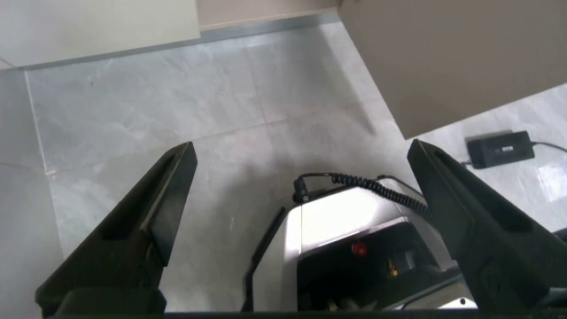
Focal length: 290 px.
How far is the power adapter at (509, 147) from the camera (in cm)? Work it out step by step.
Real size ≈ 20.9 cm
Opposite edges: (469, 155), (534, 143)
Apparent size = √((534 - 469)² + (155 - 143)²) = 66 px
Distance from the camera = focal length · real size / apparent size = 290 · 20.9 / 66 = 91.8 cm
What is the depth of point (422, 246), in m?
0.577
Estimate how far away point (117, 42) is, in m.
0.594
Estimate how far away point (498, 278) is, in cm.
8.5
